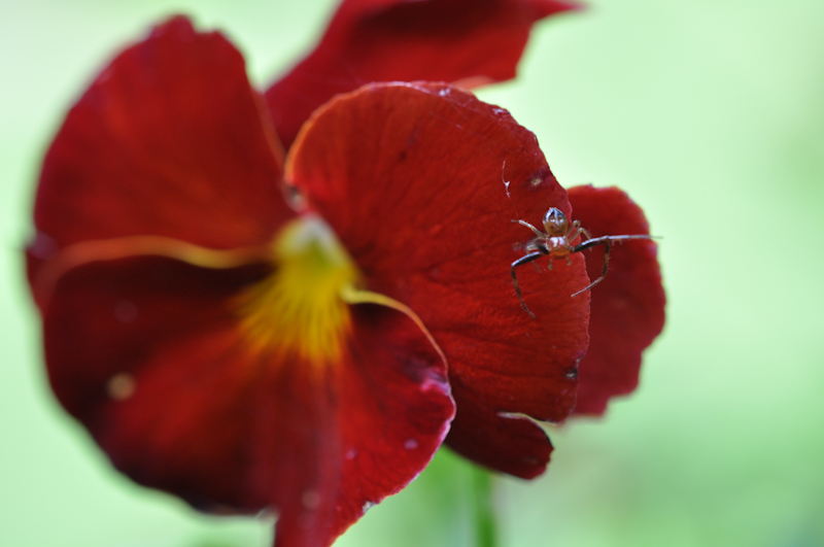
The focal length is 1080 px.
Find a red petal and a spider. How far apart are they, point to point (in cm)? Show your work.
Red petal: pixel (453, 247), depth ≈ 8.8 cm
Spider: pixel (562, 246), depth ≈ 7.9 cm
Difference across the image ≈ 0.8 cm
Depth difference = 8.8 - 7.9 = 0.9 cm
Total distance = √(difference across the image² + depth difference²) = √(0.8² + 0.9²) = 1.2 cm
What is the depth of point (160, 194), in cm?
11.3
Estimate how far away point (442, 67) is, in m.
0.11
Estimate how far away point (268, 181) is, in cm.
11.2
